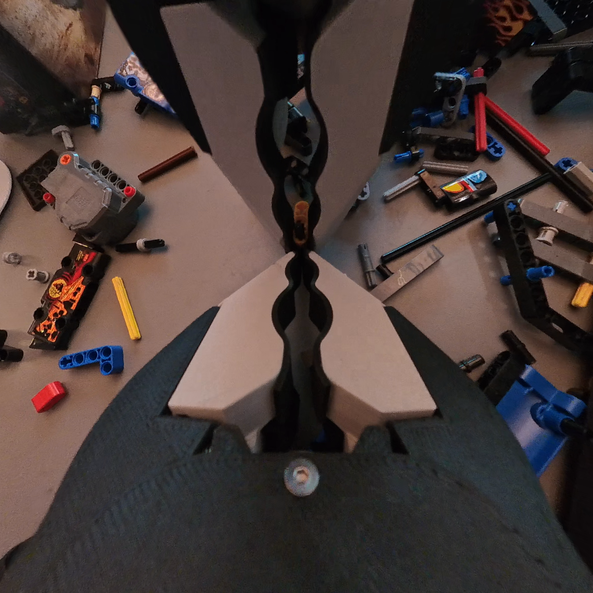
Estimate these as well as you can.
farther of the surface at [560, 317] and the surface at [165, 296] = The surface at [165, 296].
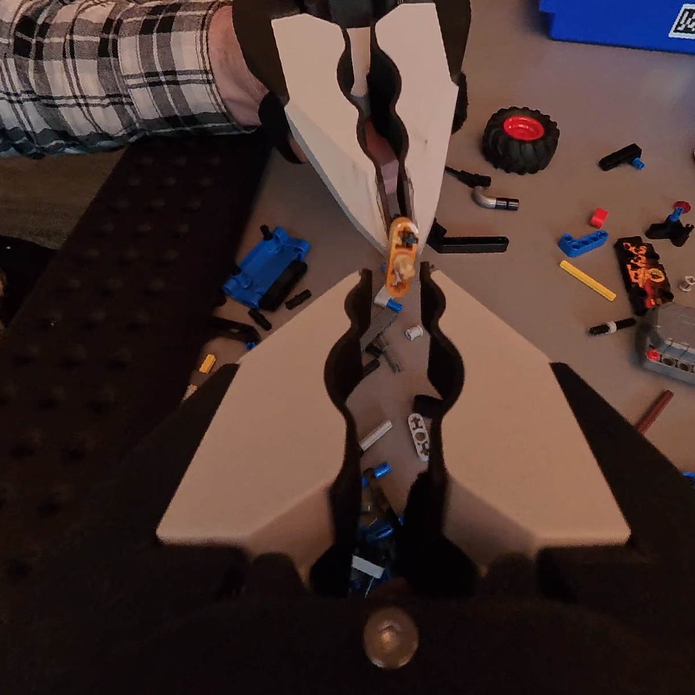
farther of the surface at [689, 570] and the surface at [541, 152] = The surface at [541, 152].
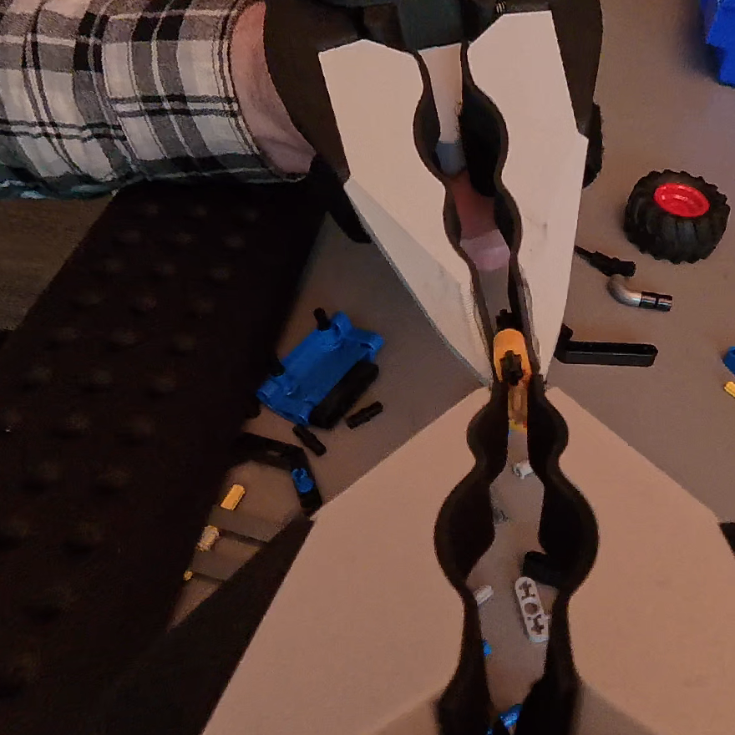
farther of the surface at [415, 652] and the surface at [22, 421] = The surface at [22, 421].
